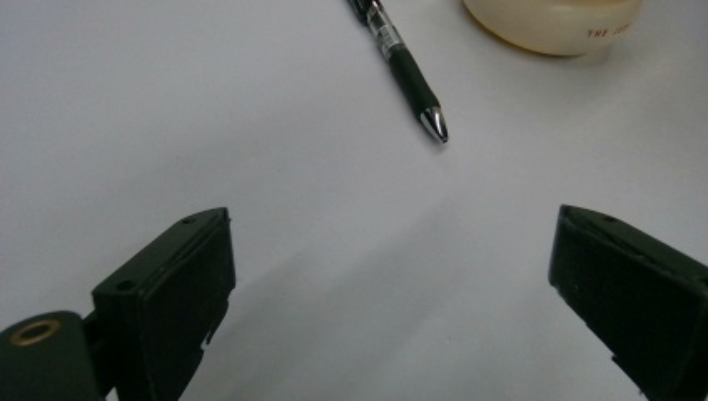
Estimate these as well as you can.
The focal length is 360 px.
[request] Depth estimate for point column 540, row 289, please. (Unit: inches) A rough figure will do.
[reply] The distance from the camera to point column 540, row 289 is 5 in.
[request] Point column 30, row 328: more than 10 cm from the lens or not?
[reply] no
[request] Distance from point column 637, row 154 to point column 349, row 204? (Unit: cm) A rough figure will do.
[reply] The distance from point column 349, row 204 to point column 637, row 154 is 14 cm.
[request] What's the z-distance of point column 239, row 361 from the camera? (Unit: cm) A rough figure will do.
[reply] In camera coordinates, point column 239, row 361 has a depth of 11 cm.
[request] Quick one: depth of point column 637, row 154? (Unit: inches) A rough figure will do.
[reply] The camera sees point column 637, row 154 at a depth of 7 in.
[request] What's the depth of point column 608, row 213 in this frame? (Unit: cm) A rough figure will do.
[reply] In this image, the depth of point column 608, row 213 is roughly 15 cm.
